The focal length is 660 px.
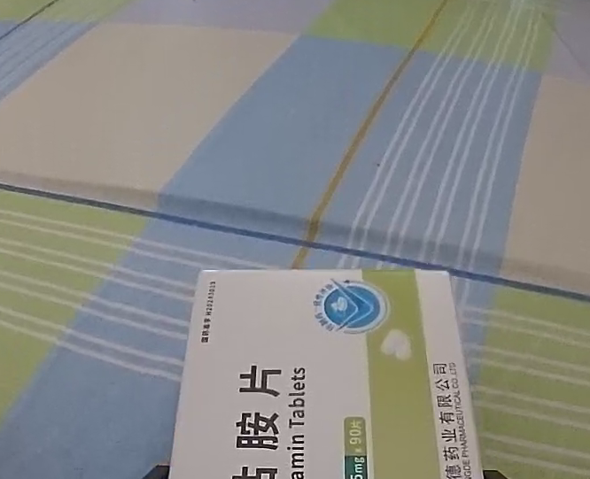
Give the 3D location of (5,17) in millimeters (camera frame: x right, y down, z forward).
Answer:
(-224, -178, 464)

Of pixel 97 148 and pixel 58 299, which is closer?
pixel 58 299

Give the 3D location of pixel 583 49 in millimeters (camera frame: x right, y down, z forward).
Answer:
(178, -124, 378)

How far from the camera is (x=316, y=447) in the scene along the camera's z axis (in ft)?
0.41

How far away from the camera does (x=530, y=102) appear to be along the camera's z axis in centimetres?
33.0

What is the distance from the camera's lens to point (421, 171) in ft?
0.94

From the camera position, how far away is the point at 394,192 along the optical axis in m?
0.28

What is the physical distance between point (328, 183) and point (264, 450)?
0.561 feet

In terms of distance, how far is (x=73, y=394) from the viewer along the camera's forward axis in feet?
0.69

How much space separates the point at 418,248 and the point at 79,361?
132mm

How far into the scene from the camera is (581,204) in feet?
0.88

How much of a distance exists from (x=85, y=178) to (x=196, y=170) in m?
0.05

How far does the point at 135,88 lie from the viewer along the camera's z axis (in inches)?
14.08

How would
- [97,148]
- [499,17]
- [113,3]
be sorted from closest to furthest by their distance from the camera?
1. [97,148]
2. [499,17]
3. [113,3]

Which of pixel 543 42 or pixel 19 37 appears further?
pixel 19 37

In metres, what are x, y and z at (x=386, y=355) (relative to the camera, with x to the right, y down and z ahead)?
(0.020, 0.025, 0.141)

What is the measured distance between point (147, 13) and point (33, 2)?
12.2 cm

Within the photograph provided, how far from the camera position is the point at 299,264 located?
0.818 ft

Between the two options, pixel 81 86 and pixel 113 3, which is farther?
pixel 113 3

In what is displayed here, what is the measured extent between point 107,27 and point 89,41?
22 mm

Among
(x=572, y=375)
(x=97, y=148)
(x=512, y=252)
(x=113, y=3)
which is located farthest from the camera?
(x=113, y=3)

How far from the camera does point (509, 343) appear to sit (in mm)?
216

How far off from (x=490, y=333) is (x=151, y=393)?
116mm
